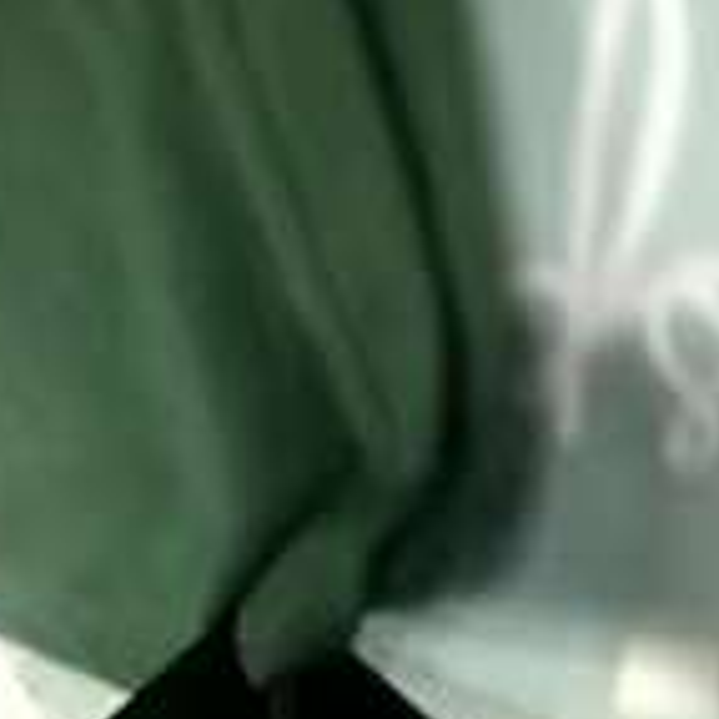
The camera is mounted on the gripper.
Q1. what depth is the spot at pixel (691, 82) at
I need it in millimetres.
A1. approximately 101 mm

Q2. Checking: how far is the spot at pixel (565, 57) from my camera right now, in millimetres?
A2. approximately 106 mm

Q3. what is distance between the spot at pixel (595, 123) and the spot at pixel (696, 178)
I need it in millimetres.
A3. approximately 10 mm

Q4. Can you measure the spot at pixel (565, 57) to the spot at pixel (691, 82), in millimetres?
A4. approximately 11 mm

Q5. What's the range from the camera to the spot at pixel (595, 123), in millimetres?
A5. approximately 108 mm

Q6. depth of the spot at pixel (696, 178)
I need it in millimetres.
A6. approximately 106 mm

